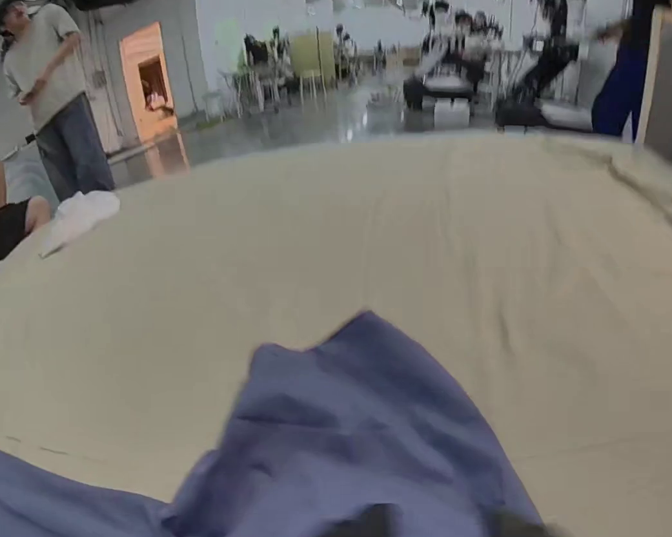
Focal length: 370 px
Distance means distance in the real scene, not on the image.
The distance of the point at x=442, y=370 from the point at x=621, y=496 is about 0.135 metres.
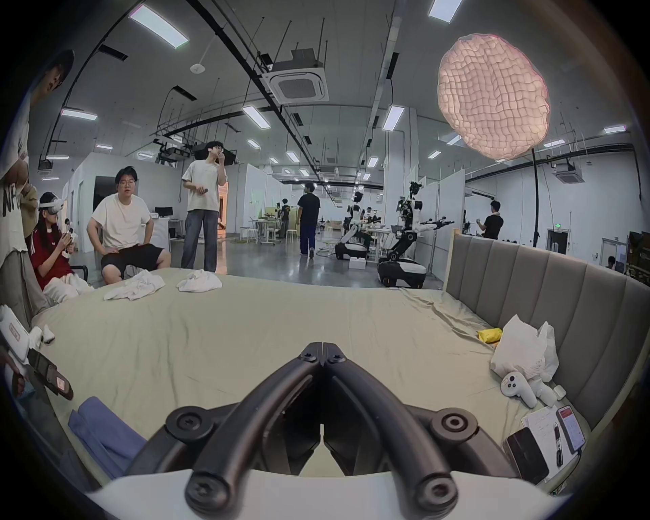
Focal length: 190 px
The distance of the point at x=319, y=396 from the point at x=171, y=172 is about 8.390 metres.
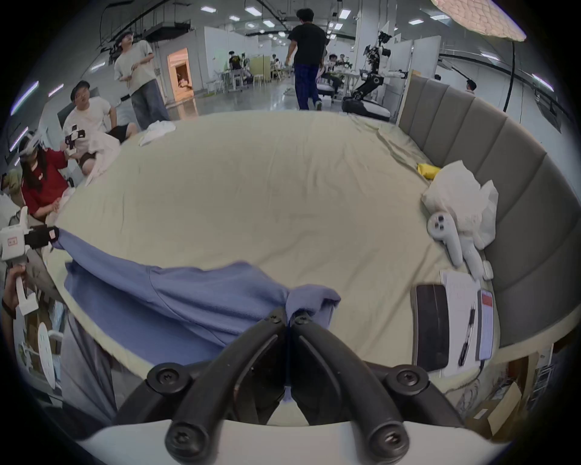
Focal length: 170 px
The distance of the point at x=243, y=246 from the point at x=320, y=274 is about 0.134 metres.
